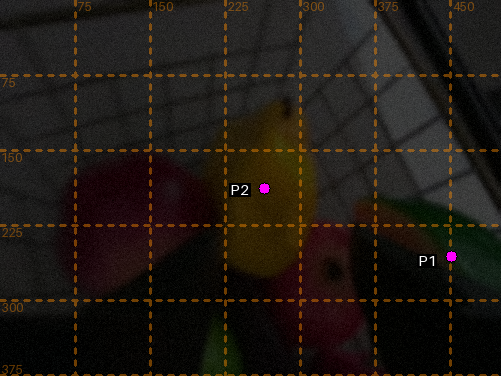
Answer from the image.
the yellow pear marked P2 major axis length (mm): 78
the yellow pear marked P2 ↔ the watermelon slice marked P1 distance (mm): 75
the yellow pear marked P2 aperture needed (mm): 47
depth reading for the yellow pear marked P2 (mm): 141
